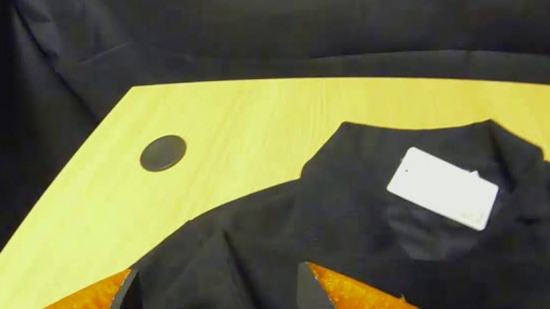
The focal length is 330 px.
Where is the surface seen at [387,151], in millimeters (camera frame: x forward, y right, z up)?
(260, 93, 3)

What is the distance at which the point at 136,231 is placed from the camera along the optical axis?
0.243 meters

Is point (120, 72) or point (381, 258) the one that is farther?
point (120, 72)

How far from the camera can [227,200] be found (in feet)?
0.848

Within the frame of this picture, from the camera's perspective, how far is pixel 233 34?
0.473 m

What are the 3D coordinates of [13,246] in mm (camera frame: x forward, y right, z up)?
(244, -258, -107)

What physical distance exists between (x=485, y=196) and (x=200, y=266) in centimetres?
20.7

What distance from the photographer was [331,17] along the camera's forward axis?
42.2cm

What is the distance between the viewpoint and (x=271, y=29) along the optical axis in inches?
17.90

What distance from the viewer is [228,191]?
26.5cm

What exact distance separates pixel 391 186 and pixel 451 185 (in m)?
0.047

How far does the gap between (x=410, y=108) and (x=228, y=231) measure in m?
0.220

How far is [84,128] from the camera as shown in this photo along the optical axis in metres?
0.675

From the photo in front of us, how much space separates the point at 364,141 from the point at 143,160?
0.690ft

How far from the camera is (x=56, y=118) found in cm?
61.1

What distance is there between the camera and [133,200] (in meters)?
0.270

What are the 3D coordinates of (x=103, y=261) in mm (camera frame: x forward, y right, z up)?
(222, -131, -96)

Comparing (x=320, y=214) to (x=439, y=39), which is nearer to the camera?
(x=320, y=214)

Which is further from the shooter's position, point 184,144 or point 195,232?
point 184,144

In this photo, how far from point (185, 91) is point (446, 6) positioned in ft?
1.254

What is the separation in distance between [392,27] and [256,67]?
0.734 feet

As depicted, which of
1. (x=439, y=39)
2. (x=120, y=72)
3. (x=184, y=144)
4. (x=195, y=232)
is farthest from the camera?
(x=120, y=72)

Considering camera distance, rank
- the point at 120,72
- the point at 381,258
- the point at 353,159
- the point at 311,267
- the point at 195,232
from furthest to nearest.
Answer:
1. the point at 120,72
2. the point at 353,159
3. the point at 195,232
4. the point at 381,258
5. the point at 311,267
